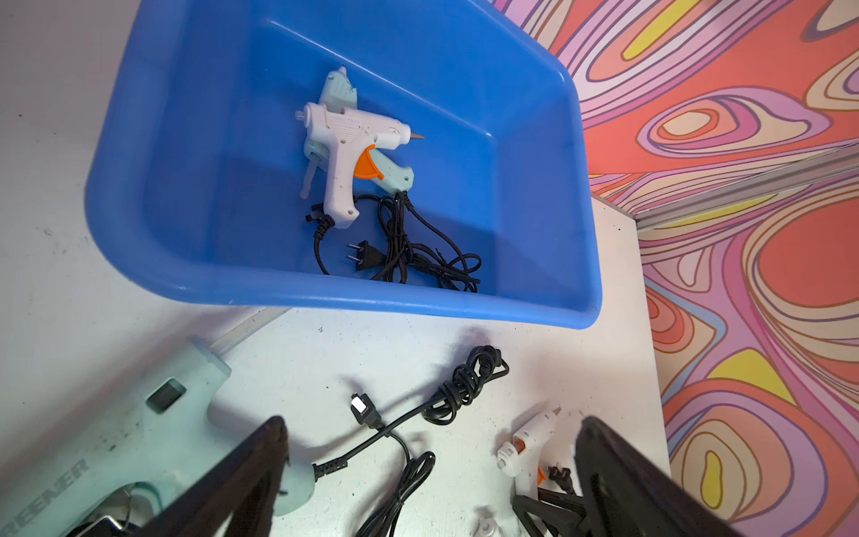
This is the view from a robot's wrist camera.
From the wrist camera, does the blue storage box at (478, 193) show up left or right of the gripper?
Right
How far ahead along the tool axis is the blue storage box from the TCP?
36.5 cm
